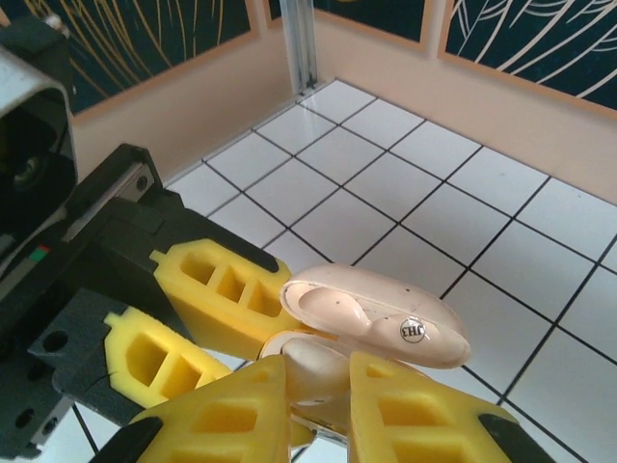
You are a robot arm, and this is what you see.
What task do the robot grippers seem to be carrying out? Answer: Handling a small earbud-style case
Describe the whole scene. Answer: Yellow gripper fingers, some in the foreground and others on a black robot arm at the left, meet around a small, pale pink open case. They are above a white surface marked with dark lines. Behind it are peach-coloured walls with dark decorated panels and a metal post in the corner.
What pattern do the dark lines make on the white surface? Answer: A grid of squares
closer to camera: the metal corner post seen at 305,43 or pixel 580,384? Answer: Pixel 580,384
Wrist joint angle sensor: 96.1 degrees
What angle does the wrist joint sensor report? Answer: The wrist joint sensor reports 96.1 degrees.
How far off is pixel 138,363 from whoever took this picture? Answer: 10.3 centimeters
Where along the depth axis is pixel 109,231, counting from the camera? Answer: 11.5 centimeters
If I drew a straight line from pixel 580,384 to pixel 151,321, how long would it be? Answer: 39.8 centimeters
